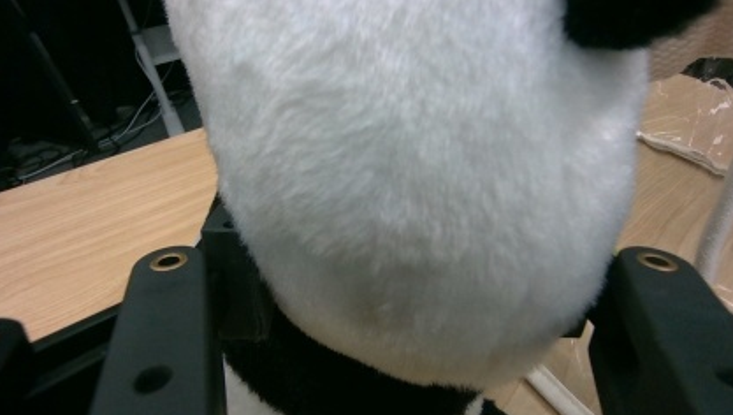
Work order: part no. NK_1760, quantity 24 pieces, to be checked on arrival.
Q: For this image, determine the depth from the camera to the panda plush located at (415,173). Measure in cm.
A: Roughly 5.3 centimetres from the viewpoint.
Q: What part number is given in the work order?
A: The part number is NK_1760.
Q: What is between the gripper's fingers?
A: A black and white plush toy
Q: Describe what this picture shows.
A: A furry black and white plush toy fills most of the view between two black gripper fingers, with a light wooden table behind it and some cables in the dark background.
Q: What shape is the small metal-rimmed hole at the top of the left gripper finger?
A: Round
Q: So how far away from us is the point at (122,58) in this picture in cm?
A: About 160.1 centimetres from the camera.
